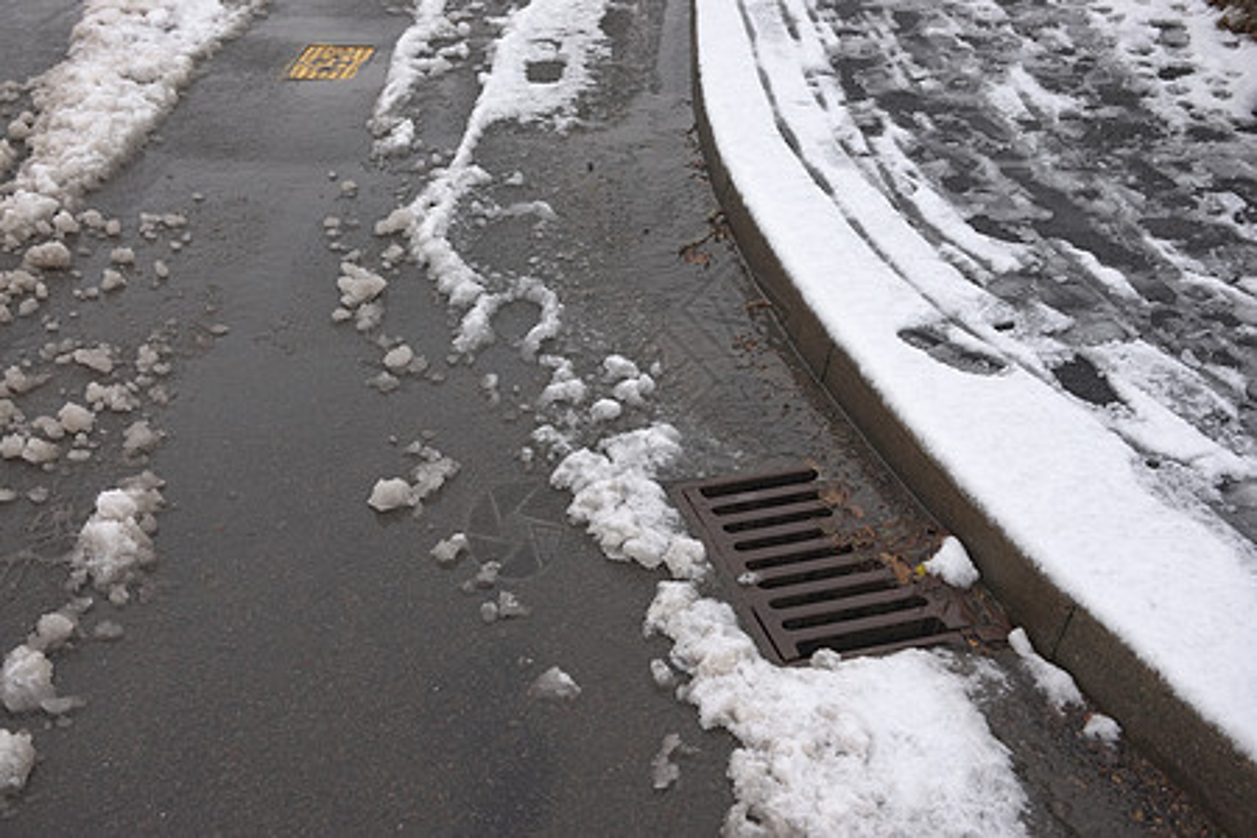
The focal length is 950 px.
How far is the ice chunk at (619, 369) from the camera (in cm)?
406.6
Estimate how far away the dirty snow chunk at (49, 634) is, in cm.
301.0
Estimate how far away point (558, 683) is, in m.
2.91
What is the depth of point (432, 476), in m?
3.62
